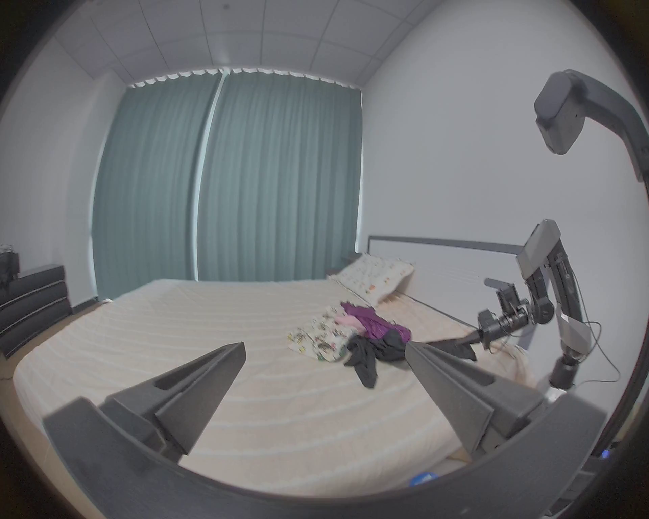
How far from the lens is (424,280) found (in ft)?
3.419

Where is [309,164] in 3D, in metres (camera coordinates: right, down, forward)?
(-0.162, -1.045, 1.774)

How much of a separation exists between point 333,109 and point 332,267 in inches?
76.92

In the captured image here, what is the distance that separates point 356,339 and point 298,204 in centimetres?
154.9

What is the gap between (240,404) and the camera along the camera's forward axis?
339 mm

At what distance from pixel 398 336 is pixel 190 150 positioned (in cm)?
233.7

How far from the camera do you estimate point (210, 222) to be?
157.6cm

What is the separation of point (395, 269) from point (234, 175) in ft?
5.710

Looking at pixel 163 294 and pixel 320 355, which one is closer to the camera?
pixel 320 355

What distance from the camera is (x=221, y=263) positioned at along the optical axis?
5.467 feet

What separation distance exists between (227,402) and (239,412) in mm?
46

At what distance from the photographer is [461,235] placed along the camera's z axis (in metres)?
0.802

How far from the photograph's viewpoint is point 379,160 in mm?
1571

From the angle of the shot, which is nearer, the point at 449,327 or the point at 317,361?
the point at 317,361

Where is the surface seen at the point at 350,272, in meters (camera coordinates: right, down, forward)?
(0.233, 0.116, 1.557)

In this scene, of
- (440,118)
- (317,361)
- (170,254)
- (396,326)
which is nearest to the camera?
(317,361)

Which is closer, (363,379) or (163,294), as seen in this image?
(363,379)

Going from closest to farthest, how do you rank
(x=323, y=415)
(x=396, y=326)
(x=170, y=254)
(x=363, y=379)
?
(x=323, y=415) → (x=363, y=379) → (x=396, y=326) → (x=170, y=254)

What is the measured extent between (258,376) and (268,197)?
164.9 cm

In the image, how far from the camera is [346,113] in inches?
70.59

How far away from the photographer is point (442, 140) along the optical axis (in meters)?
0.849

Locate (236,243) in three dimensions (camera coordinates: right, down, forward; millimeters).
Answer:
(-896, -161, 1684)

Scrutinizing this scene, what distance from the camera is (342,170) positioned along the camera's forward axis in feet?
6.215
